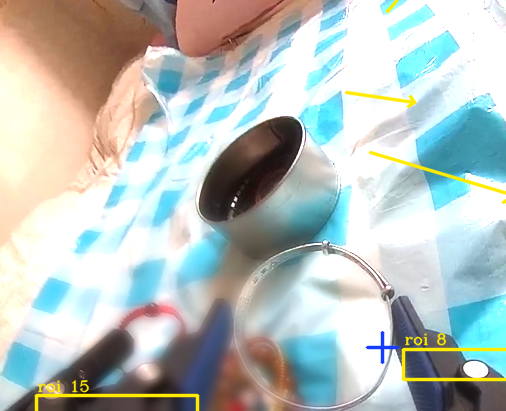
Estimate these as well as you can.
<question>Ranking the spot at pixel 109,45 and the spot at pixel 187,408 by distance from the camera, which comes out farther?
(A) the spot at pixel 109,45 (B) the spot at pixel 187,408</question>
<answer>(A)</answer>
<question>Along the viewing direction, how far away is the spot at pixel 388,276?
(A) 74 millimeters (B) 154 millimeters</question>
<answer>(B)</answer>
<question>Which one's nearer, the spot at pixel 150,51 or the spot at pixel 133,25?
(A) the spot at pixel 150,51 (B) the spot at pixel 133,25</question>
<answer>(A)</answer>
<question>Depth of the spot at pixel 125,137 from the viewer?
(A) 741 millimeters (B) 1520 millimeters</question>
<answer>(A)</answer>
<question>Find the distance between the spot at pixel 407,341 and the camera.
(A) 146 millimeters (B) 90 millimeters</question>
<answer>(B)</answer>
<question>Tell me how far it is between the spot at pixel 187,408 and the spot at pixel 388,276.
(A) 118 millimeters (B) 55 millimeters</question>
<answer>(A)</answer>
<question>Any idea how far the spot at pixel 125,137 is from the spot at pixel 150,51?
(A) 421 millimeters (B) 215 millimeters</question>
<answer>(B)</answer>
